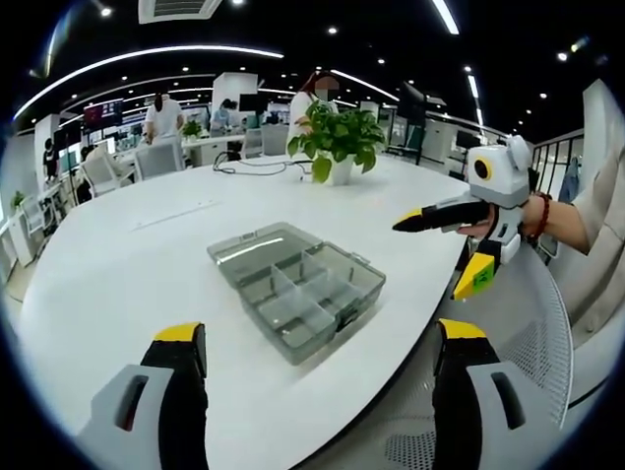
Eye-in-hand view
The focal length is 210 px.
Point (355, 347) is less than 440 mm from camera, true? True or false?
true
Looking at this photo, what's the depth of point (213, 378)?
161 mm
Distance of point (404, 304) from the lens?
275 mm
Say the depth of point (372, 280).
270 mm
